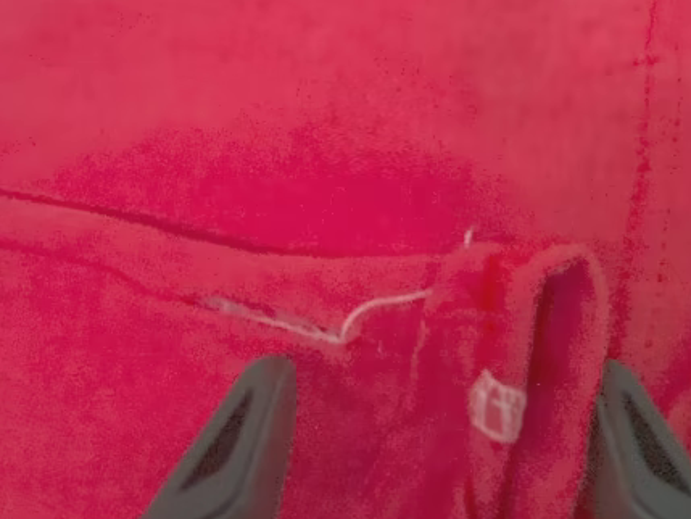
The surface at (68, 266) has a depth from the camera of 5 inches.
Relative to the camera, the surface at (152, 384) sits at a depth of 5 inches.
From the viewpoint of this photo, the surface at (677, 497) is 3 inches away.
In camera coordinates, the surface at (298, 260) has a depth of 5 inches.
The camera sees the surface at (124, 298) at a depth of 5 inches.
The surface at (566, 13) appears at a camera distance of 5 inches.
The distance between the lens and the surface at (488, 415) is 4 inches.
